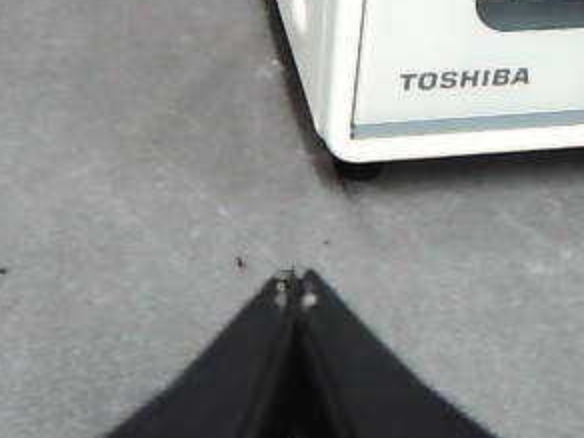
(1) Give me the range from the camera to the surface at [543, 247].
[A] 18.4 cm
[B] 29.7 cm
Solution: [B]
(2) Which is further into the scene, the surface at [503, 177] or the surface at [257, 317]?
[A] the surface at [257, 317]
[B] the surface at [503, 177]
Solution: [B]
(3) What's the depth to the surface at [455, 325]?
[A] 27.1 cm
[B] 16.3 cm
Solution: [A]
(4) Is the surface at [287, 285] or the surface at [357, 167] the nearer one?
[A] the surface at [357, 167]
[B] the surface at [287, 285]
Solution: [B]
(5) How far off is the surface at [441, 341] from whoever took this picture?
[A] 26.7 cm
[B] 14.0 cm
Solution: [A]
